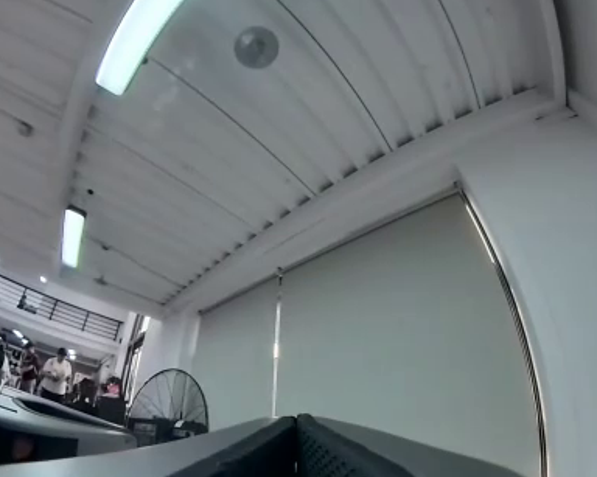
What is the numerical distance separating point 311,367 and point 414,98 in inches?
90.74

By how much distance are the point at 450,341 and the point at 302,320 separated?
1.295m

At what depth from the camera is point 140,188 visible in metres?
2.271

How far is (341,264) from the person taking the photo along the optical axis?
7.123 feet

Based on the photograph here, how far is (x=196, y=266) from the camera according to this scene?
3373mm

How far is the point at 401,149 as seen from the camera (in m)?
1.956

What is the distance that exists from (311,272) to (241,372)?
1.377 meters

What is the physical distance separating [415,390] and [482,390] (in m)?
0.404

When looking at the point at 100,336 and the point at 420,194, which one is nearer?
the point at 420,194

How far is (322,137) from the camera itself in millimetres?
1968

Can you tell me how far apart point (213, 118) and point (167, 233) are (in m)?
1.656

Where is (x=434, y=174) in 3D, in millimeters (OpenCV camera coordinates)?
(1078, -549, 1791)

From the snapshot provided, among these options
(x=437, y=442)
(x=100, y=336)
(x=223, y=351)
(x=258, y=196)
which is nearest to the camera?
(x=437, y=442)

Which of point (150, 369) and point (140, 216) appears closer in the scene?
point (140, 216)

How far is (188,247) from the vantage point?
302.7cm

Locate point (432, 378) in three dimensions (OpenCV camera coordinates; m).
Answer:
(0.832, 0.807, 1.148)

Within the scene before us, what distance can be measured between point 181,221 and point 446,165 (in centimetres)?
272.3

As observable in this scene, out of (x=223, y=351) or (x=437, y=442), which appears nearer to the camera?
(x=437, y=442)

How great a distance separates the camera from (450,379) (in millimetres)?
1081

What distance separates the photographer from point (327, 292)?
2.109 m

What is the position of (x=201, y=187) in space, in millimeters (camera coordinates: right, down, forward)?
(-963, -540, 2325)

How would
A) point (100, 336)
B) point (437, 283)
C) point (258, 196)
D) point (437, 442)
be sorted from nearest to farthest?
1. point (437, 442)
2. point (437, 283)
3. point (258, 196)
4. point (100, 336)

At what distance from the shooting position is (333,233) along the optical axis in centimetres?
232.3
